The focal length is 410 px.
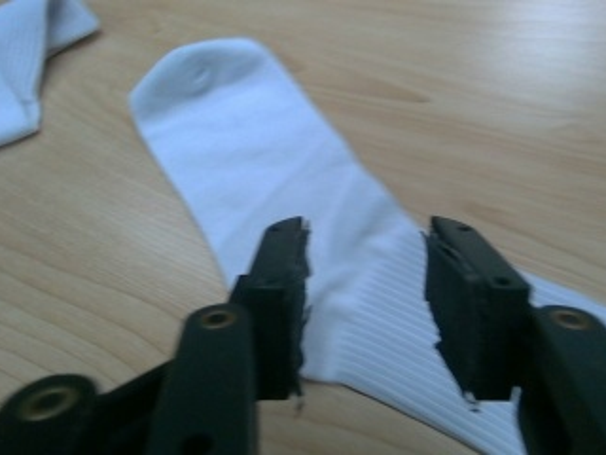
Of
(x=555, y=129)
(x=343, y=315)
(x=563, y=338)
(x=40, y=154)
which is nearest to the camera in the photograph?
(x=563, y=338)

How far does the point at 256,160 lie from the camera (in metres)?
0.210

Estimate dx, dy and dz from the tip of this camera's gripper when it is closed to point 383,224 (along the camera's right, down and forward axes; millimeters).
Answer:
(20, -8, 75)

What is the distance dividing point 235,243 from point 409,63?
0.449ft

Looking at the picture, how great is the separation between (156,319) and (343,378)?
85 mm

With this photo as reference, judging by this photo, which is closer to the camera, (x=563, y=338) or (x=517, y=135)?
(x=563, y=338)

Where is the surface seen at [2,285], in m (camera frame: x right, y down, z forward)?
(-0.140, 0.027, 0.201)

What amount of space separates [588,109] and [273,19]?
18.3 cm

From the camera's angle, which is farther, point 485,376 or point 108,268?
point 108,268

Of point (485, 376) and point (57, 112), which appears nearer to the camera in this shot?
point (485, 376)

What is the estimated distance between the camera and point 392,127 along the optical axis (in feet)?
0.681

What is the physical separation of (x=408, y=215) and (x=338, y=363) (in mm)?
73

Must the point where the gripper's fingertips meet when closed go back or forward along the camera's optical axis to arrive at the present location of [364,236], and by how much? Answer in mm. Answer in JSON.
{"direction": "forward", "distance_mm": 74}

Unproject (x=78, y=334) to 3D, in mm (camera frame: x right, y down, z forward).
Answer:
(-97, 47, 185)

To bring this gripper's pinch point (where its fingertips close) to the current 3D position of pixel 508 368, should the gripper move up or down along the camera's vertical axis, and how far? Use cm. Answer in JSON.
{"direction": "down", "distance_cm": 1.9}

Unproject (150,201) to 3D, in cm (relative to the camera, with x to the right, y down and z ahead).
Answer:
(-7.5, -1.3, 20.9)

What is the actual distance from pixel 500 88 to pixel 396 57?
0.192 ft

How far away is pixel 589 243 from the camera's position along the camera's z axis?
16.9cm

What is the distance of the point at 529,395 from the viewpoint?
6.8cm

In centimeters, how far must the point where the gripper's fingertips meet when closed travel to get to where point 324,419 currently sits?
8.2

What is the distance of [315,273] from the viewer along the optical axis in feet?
0.594

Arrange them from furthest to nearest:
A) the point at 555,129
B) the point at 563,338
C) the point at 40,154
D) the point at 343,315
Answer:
the point at 40,154 > the point at 555,129 > the point at 343,315 > the point at 563,338

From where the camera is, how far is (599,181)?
18.0 cm

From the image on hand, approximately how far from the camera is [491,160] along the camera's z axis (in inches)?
7.58

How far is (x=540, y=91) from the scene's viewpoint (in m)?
0.205

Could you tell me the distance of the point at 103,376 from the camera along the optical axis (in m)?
0.176

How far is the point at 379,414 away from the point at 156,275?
114mm
